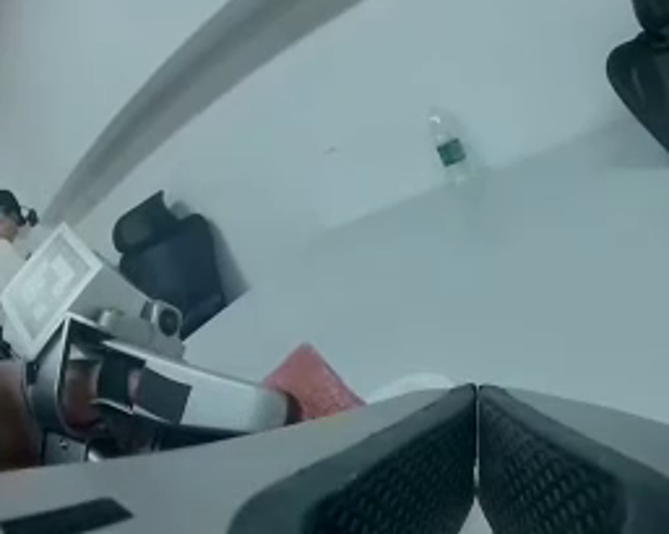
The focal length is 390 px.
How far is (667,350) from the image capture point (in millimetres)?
189

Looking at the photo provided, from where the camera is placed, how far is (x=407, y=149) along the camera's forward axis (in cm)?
106.3

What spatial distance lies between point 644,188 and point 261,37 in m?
1.161

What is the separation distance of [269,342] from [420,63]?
30.05 inches

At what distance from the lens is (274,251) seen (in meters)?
1.565

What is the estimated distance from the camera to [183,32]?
3.680ft

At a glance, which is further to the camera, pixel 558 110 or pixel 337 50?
pixel 337 50

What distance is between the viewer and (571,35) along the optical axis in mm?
684

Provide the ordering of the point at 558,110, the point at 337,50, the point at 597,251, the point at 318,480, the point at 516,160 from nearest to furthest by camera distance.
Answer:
the point at 318,480 → the point at 597,251 → the point at 558,110 → the point at 516,160 → the point at 337,50

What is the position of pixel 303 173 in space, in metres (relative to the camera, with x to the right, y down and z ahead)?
(-0.109, -0.300, 1.303)

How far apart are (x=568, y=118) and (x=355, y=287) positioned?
0.664 m

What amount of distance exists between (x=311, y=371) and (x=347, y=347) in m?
0.254

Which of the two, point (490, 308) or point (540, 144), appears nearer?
point (490, 308)

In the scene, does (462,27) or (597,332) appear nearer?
(597,332)

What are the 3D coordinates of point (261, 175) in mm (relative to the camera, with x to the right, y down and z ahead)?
(-261, -309, 1408)

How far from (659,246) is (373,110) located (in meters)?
0.915

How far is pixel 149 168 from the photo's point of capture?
175.7cm

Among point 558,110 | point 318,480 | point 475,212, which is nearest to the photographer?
point 318,480

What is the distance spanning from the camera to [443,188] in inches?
39.64

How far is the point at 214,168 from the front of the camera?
152.0 centimetres

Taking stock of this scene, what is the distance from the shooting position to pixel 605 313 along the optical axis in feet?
0.840

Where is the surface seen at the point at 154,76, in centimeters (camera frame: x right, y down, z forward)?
(-64.4, -60.5, 128.3)

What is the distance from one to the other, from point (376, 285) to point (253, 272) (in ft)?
3.801
